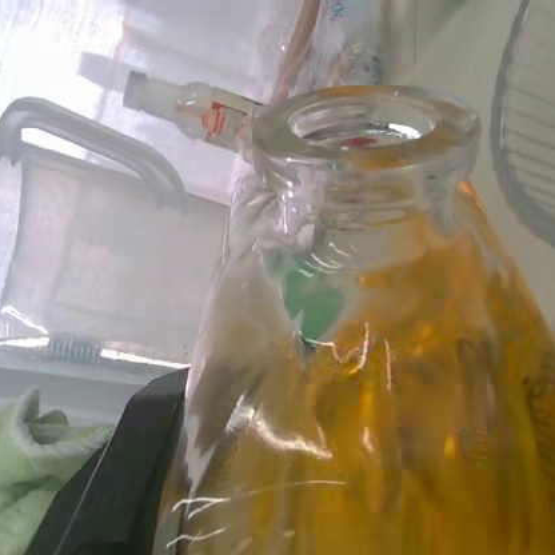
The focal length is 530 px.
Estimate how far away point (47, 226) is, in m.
0.350
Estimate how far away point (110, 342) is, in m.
0.378
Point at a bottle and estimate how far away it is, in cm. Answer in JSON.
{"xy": [211, 114], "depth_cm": 34.7}
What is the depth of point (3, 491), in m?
0.317
